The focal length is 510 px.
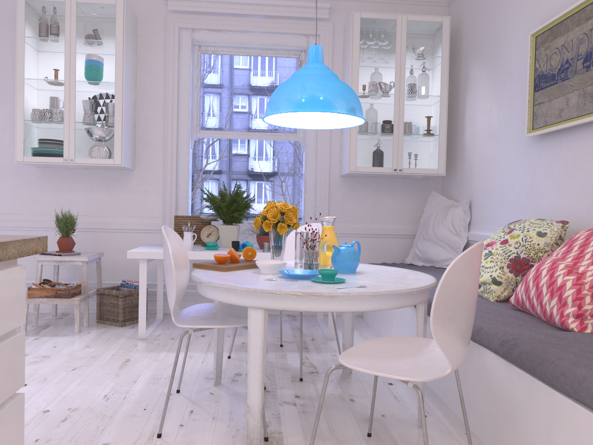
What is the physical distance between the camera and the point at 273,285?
2.01m

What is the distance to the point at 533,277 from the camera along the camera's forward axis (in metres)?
2.20

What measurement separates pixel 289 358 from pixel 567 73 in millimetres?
2249

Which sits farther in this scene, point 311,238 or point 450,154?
point 450,154

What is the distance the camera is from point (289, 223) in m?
2.59

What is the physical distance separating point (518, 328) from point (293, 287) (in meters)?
0.89

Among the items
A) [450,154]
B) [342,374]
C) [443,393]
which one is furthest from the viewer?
[450,154]

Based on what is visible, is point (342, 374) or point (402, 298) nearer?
point (402, 298)

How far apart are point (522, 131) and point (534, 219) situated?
0.78 metres

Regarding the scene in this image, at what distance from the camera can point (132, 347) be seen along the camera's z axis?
3.36m

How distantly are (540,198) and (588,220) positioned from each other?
463 mm

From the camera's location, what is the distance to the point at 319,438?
2.09 metres

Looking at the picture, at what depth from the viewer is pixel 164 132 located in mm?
4442

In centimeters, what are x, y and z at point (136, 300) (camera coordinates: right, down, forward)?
(-126, 61, 405)

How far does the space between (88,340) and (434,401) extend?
2318 mm

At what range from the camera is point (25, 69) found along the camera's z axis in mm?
3974

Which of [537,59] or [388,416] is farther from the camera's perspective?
[537,59]

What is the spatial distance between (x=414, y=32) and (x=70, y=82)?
2.77 meters

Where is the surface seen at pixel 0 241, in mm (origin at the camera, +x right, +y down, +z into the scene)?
(-663, 43, 1151)

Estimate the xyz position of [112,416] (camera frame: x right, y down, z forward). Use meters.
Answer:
(-0.81, 0.85, 2.26)

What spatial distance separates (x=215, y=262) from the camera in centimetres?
257

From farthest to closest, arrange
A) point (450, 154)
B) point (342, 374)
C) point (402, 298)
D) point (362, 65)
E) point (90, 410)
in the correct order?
point (450, 154) → point (362, 65) → point (342, 374) → point (90, 410) → point (402, 298)

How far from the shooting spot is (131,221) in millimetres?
4449
